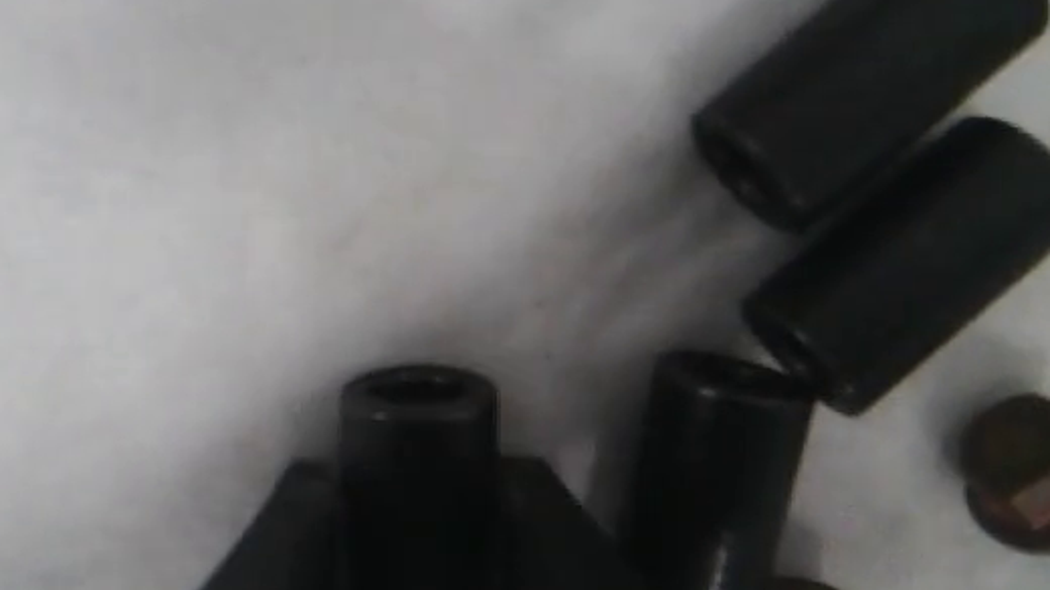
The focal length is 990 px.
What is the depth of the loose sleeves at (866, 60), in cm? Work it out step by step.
True size ≈ 1.7 cm
Edges: (821, 7), (927, 131)
Apparent size = sqrt((927 - 821)^2 + (131 - 7)^2) = 163 px
Distance from the camera = focal length * true size / apparent size = 990 * 1.7 / 163 = 10.3 cm
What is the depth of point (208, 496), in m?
0.13
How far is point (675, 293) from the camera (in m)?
0.13
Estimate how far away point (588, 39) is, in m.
0.12
